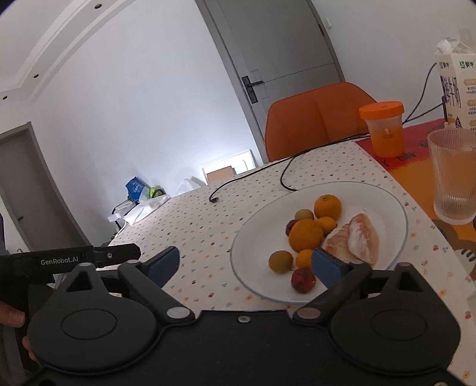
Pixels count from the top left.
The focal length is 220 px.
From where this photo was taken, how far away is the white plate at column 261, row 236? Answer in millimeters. 291 millimeters
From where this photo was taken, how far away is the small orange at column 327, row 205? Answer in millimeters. 271 millimeters
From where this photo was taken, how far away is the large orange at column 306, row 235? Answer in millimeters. 235 millimeters
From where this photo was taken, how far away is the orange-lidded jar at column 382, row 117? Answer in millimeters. 349 millimeters
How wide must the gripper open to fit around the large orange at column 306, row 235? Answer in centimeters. 4.0 centimeters
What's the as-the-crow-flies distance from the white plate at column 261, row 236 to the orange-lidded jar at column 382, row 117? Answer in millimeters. 324 millimeters
